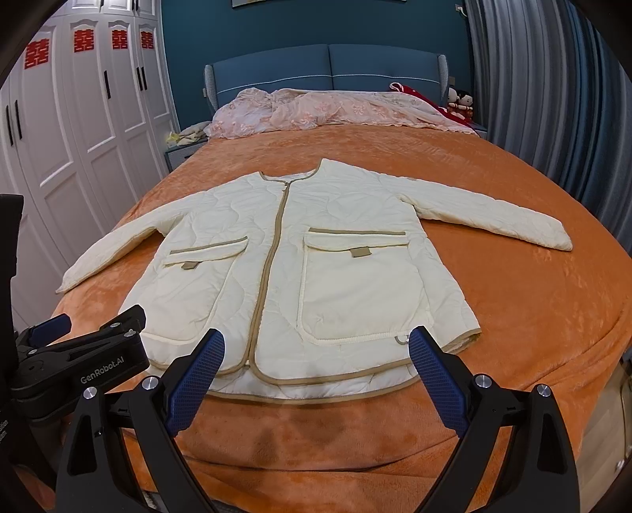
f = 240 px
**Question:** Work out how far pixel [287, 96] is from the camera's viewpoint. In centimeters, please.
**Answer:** 129.6 cm

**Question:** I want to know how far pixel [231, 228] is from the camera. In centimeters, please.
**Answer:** 42.4 cm

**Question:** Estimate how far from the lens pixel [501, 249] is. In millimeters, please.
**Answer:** 343 mm

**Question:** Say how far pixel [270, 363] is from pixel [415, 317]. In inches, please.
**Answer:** 6.4 in

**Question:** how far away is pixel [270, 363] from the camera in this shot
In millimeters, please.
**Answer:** 228 mm

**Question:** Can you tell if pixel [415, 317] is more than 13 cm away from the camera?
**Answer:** yes

